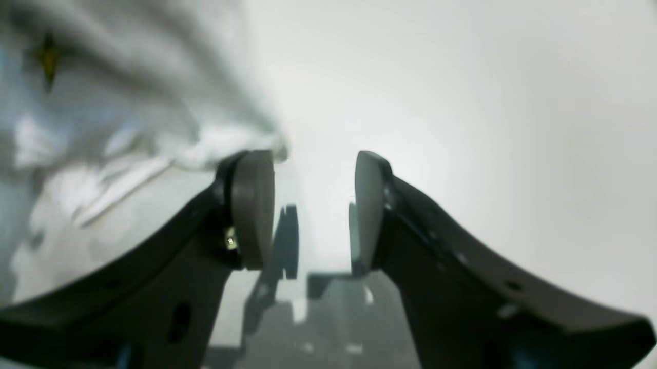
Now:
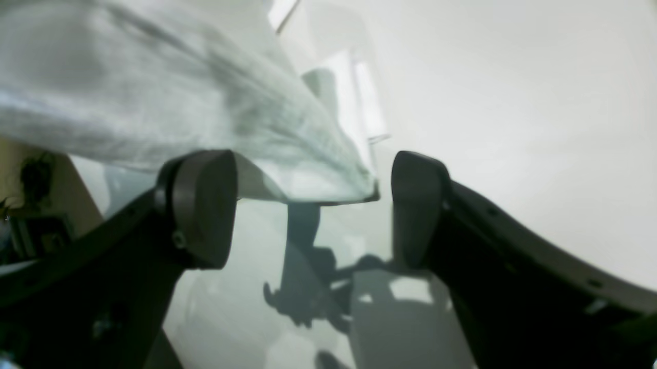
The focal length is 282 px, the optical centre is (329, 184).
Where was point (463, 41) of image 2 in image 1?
[307, 70]
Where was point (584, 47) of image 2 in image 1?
[376, 75]
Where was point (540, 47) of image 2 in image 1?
[352, 75]
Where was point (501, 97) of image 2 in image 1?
[333, 105]
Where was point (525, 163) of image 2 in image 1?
[351, 147]
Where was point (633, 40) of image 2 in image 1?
[399, 72]
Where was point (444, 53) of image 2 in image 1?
[295, 76]
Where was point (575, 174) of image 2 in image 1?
[380, 152]
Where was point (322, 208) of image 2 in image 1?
hidden
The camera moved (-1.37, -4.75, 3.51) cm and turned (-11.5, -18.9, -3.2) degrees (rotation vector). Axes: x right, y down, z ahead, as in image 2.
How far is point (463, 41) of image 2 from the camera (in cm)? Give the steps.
Match in image 1: (307, 70)
Lens distortion: small
With the camera's turn undone = (307, 70) rotated by (11.5, 18.9, 3.2) degrees = (414, -7)
Shift in x = 414 - 463 = -49 px
Pixels from centre = 414 - 329 = 85 px
Depth = (focal length * move right - pixels from centre * move ahead) / shift = (282 * (-1.37) - 85 * 3.51) / (-49) = (-386.34 - 298.35) / (-49) = -684.69 / (-49) = 14.0 cm
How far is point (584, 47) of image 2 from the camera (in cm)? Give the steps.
Match in image 1: (376, 75)
Lens distortion: small
With the camera's turn undone = (376, 75) rotated by (11.5, 18.9, 3.2) degrees = (504, -11)
Shift in x = 504 - 584 = -80 px
Pixels from centre = 504 - 329 = 175 px
Depth = (focal length * move right - pixels from centre * move ahead) / shift = (282 * (-1.37) - 175 * 3.51) / (-80) = (-386.34 - 614.25) / (-80) = -1000.59 / (-80) = 12.5 cm
